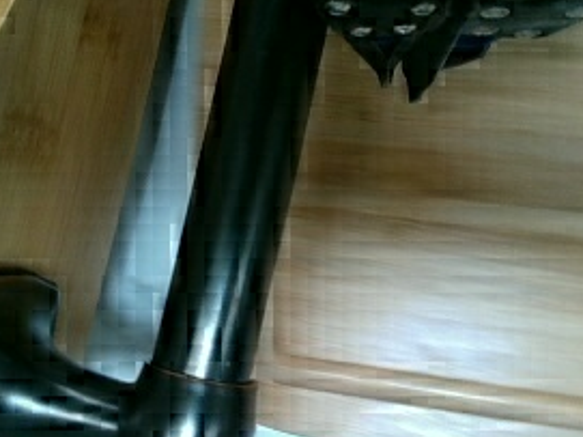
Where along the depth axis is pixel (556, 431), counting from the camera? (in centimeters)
Pixel (556, 431) sits about 19.4cm away.
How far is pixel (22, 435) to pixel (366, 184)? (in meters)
Close to 0.123m.
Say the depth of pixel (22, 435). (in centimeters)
Depth: 12.3cm.
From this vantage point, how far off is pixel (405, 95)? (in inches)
The depth is 8.2in.
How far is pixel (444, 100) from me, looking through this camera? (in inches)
8.2in.
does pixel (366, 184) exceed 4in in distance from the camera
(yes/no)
Yes
